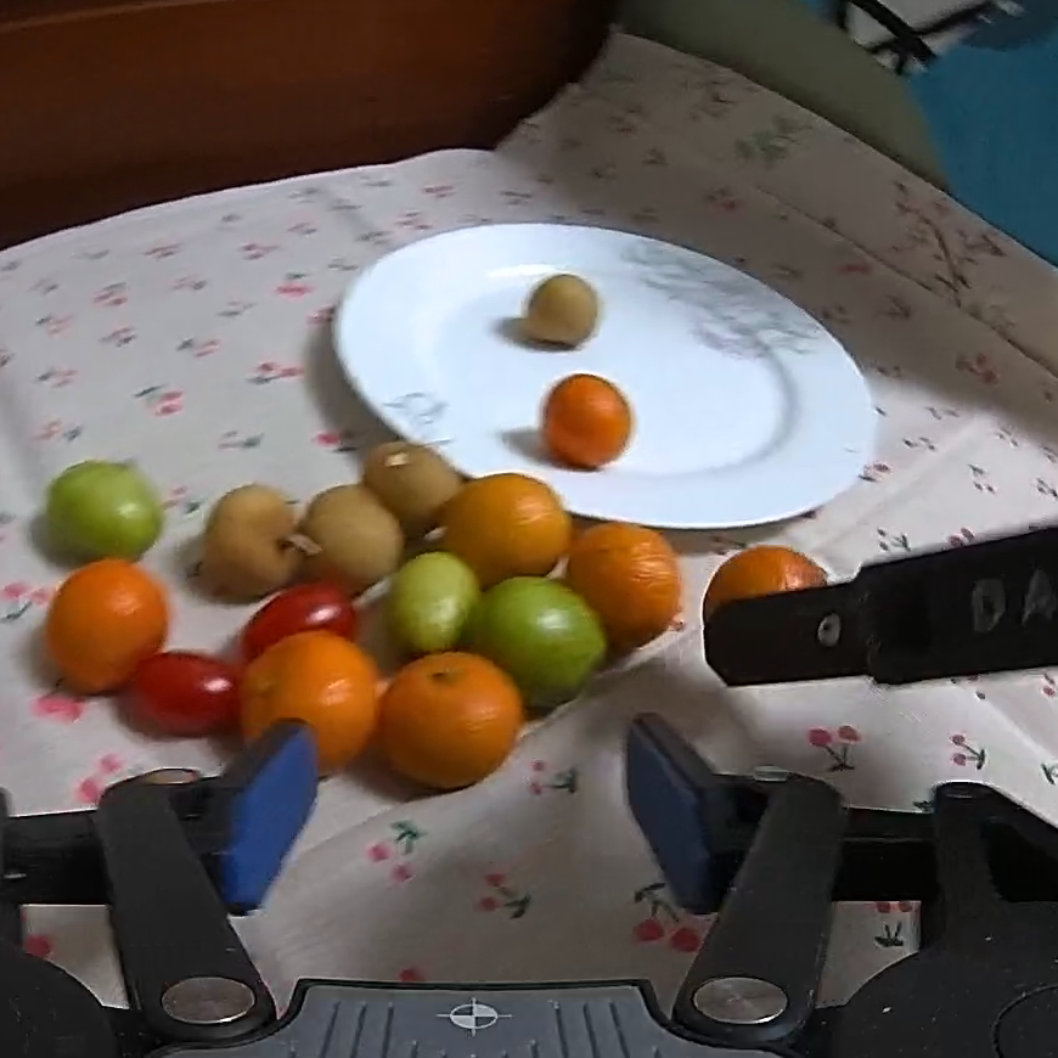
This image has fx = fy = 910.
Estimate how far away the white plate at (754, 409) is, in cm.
34.0
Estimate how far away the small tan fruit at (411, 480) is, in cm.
26.2
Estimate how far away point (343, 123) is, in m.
0.47
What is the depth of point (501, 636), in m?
0.21
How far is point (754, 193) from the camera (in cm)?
42.8
